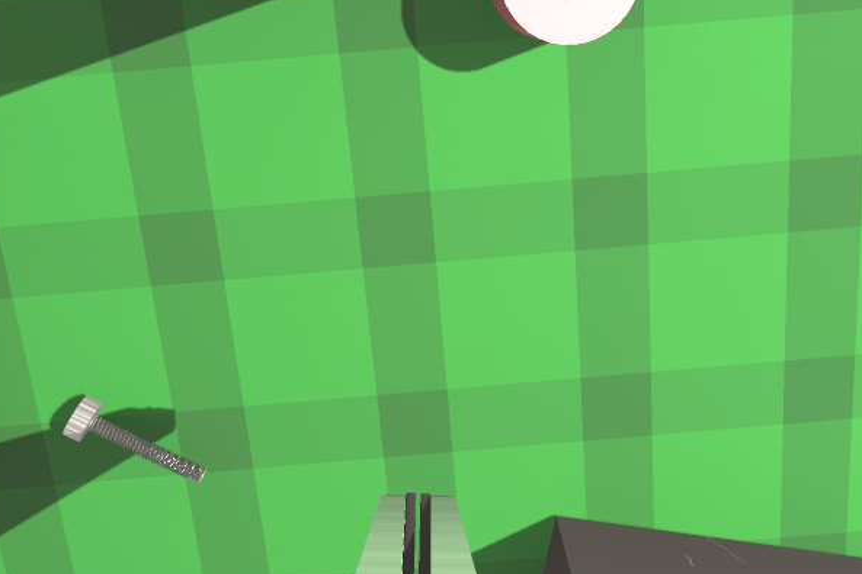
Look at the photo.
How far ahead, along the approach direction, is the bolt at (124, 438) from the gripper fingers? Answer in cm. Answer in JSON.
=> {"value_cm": 6.8}
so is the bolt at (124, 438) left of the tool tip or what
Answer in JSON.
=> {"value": true}
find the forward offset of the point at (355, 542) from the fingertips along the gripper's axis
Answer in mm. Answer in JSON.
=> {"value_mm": 75}
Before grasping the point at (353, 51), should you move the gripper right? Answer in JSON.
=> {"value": false}
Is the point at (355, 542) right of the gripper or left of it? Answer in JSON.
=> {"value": "left"}
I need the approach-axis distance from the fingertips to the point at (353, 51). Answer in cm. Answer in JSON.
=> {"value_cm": 7.5}
